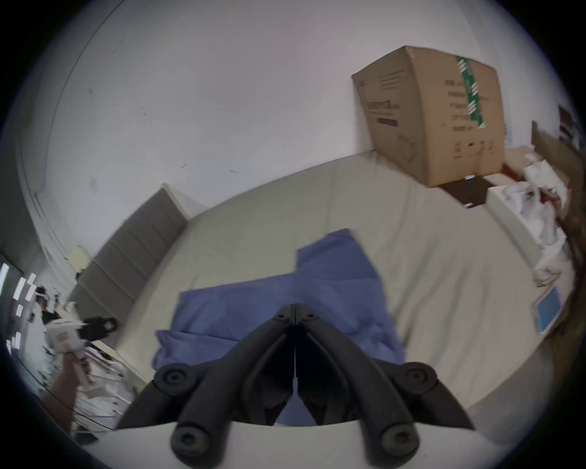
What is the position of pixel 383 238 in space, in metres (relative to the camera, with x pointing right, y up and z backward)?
(0.238, -0.010, -0.414)

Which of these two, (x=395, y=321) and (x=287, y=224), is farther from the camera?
(x=287, y=224)

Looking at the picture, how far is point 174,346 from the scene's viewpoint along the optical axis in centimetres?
36.2

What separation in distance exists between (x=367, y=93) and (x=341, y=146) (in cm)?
37.4

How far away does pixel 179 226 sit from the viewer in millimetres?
1161

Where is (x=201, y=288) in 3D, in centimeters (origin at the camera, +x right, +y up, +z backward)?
(-32.0, -18.7, -53.4)

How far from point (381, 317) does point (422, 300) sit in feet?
0.308

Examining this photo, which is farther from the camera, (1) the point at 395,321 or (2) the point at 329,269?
(2) the point at 329,269

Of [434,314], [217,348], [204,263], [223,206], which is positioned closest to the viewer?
[434,314]

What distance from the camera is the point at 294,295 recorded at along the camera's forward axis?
38.4 cm

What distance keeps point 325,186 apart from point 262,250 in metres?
0.413

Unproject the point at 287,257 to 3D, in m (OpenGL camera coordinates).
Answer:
(-0.015, -0.067, -0.497)

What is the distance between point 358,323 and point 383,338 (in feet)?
0.187

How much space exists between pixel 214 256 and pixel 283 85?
0.976m

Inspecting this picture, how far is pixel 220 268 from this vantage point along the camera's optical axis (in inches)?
22.89

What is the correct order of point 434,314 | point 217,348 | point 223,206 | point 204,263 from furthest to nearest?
1. point 223,206
2. point 204,263
3. point 217,348
4. point 434,314

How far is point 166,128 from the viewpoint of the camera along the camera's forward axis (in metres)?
0.842

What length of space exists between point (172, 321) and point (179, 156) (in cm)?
108.6

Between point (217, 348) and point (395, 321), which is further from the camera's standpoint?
point (217, 348)

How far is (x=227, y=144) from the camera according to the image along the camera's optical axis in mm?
960

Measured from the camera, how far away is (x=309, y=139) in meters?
0.944

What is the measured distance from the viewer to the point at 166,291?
2.009 ft

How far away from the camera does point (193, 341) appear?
0.363 m
